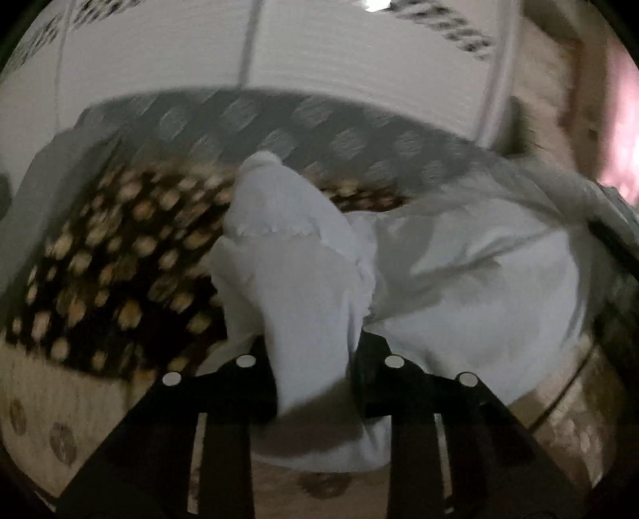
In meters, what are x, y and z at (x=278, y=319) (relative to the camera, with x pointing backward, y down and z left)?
(-0.091, 0.025, 0.015)

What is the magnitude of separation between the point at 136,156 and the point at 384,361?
740 millimetres

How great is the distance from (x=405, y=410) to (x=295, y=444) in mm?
47

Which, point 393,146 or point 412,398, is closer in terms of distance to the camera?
point 412,398

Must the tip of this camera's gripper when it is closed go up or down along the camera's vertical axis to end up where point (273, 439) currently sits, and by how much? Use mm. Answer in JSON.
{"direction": "down", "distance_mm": 35}

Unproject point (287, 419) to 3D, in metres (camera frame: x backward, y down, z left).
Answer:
(-0.075, 0.061, 0.011)

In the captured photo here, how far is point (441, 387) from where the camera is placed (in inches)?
2.59

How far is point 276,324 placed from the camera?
0.09 meters

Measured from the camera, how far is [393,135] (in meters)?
0.63

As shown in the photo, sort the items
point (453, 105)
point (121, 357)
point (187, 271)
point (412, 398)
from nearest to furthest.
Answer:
point (412, 398) → point (121, 357) → point (187, 271) → point (453, 105)

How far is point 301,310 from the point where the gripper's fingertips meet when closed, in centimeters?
3.9

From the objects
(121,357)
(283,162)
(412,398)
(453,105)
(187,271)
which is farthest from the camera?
(453,105)

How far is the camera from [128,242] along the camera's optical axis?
324mm

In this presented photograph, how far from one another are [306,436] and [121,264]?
14.71 inches

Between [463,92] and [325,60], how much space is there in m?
0.63

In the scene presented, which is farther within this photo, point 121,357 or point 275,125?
point 275,125

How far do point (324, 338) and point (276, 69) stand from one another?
0.90 meters

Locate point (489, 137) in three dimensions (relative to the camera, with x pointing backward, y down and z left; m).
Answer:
(-0.885, -0.568, -0.827)

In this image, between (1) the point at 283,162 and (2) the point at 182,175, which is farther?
(1) the point at 283,162

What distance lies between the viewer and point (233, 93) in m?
0.51

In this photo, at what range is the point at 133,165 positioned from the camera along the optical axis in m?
0.48

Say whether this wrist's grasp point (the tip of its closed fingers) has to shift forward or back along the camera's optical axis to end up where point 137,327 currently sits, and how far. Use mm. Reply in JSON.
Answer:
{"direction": "forward", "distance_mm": 101}

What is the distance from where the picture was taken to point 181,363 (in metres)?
0.22

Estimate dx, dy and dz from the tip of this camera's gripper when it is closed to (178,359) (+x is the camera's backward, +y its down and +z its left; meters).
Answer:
(-0.090, 0.081, 0.154)

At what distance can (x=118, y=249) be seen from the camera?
30.7 cm

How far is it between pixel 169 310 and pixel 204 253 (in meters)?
0.12

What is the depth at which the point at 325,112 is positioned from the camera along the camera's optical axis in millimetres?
576
